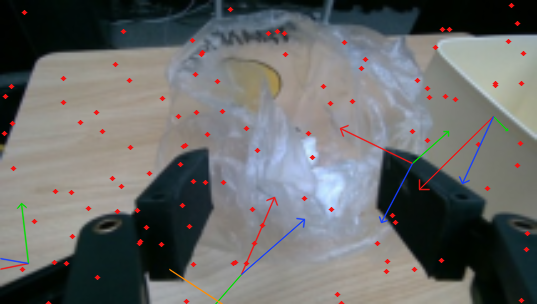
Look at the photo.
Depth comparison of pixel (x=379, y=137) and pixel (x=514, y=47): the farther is pixel (x=514, y=47).
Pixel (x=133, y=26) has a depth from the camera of 1.631 meters.
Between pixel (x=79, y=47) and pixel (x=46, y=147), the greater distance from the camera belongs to pixel (x=79, y=47).
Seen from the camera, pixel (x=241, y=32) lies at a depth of 0.222 meters.
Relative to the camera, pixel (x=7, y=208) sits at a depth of 0.241 meters.
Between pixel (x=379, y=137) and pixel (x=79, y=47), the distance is 1.528 meters.
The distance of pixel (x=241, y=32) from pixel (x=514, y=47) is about 0.251 meters.
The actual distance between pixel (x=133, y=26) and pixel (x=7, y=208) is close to 1.703 meters.
